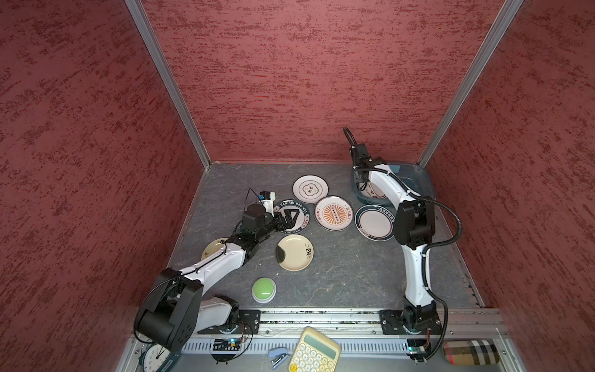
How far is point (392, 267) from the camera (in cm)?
88.5
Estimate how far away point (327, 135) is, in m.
1.133
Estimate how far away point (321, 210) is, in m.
1.040
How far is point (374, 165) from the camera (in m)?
0.738
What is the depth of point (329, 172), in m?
1.220
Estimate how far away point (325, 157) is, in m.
1.260
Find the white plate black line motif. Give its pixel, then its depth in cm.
(310, 188), 112.6 cm
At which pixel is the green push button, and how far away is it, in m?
(264, 289), 0.801 m
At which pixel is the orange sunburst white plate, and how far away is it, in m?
(331, 212), 1.036 m
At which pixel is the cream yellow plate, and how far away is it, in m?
(299, 251), 0.917 m
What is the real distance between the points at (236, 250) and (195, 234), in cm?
46.8
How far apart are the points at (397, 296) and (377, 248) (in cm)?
18.5
